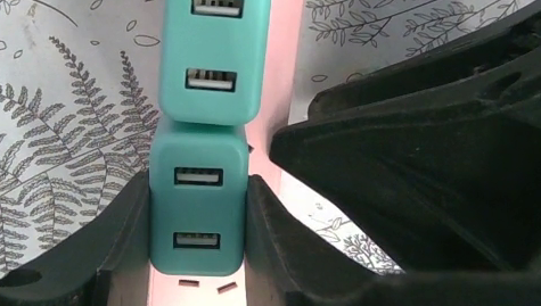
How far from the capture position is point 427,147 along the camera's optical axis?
0.421 feet

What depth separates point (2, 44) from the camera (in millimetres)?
178

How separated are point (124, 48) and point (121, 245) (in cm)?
11.5

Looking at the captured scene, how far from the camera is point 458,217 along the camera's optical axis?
13.2cm

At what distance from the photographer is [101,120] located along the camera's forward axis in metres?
0.19

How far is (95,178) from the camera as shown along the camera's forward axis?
197mm

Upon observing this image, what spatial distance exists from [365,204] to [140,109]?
0.309ft

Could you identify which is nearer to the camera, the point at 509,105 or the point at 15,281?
the point at 15,281

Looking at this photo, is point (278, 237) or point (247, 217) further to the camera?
point (247, 217)

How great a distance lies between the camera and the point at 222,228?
0.13 meters

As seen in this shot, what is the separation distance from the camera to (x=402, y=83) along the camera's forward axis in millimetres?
164

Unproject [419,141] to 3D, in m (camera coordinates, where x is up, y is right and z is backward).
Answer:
(0.003, 0.037, -0.128)

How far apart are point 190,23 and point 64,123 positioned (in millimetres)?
102

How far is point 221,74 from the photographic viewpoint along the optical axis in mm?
119

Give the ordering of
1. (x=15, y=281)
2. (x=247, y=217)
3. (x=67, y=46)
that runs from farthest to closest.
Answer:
(x=67, y=46)
(x=247, y=217)
(x=15, y=281)

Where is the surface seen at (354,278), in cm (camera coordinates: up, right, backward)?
(-1.9, 1.2, -7.7)

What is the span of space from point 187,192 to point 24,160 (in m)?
0.10

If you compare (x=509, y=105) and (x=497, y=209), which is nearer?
(x=509, y=105)

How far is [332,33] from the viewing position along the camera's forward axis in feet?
0.63

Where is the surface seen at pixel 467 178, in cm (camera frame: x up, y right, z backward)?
(-0.6, 4.8, -12.7)

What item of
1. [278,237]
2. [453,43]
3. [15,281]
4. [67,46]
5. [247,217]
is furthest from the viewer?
[67,46]

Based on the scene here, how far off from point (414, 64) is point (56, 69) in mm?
131

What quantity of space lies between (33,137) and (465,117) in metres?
0.16
